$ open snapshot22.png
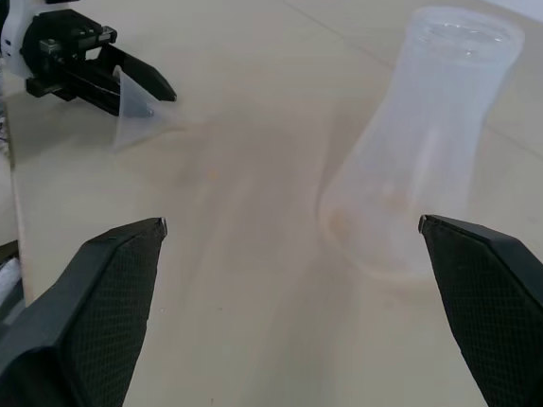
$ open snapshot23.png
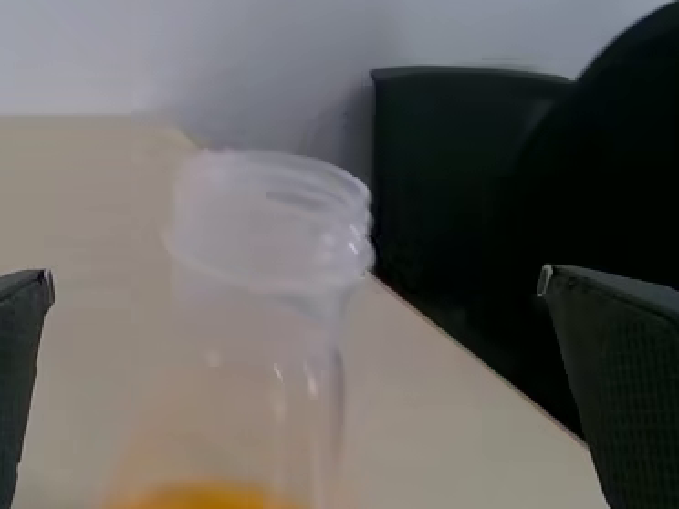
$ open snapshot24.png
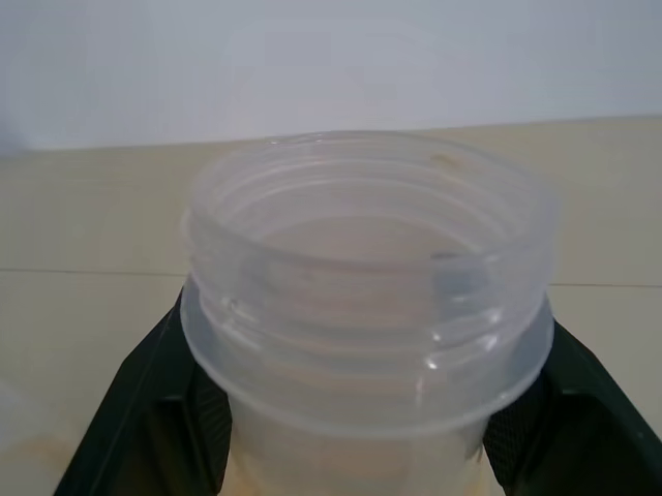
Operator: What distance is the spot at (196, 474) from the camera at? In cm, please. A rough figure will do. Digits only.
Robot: 7
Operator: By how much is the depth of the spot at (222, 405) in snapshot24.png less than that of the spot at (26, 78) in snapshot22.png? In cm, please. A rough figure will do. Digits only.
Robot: 22
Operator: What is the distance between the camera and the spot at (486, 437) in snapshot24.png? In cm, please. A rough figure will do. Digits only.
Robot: 8
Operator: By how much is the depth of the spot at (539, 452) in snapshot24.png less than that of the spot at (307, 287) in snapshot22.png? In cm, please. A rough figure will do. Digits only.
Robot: 14
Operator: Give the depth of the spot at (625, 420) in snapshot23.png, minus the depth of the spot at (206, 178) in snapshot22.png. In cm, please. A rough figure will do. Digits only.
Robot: -18
